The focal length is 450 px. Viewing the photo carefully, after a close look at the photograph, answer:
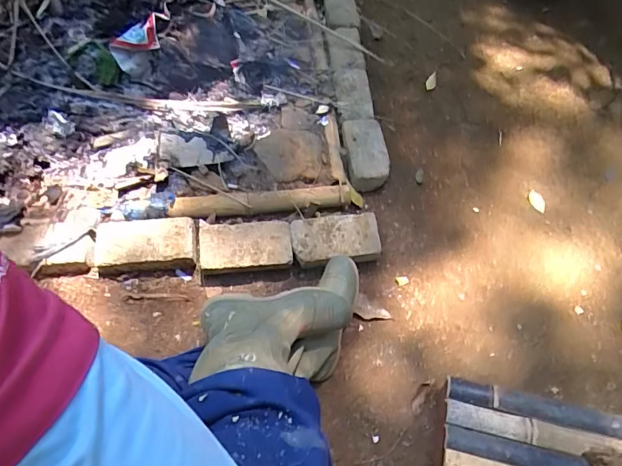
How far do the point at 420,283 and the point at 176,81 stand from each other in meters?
1.009

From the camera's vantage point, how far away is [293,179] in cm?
116.5

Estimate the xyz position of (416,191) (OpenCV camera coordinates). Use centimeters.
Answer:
(29.8, -11.8, 126.4)

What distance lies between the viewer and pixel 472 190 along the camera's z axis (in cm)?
124.4

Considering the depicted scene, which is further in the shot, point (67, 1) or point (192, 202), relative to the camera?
point (67, 1)

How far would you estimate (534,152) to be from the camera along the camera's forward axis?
137.0 centimetres

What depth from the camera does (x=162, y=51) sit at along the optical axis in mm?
1439

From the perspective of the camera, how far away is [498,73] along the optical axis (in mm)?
1545

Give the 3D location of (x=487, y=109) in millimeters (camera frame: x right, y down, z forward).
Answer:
(569, -399, 1435)

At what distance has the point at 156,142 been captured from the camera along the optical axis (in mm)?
1211

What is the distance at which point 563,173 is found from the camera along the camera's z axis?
4.359 feet

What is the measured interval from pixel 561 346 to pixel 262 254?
734 millimetres

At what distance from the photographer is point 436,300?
3.568ft

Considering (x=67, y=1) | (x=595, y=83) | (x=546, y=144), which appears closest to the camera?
(x=546, y=144)

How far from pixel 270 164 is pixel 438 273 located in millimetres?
530

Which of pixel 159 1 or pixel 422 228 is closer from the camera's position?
pixel 422 228

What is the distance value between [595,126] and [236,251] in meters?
1.217

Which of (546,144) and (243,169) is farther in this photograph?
(546,144)

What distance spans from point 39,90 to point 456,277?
4.547 feet

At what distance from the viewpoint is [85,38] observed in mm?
1610

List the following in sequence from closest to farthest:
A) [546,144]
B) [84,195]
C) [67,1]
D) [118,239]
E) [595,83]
[118,239], [84,195], [546,144], [595,83], [67,1]

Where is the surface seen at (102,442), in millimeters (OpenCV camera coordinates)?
(-88, 89, 194)

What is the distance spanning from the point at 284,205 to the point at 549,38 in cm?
131.2
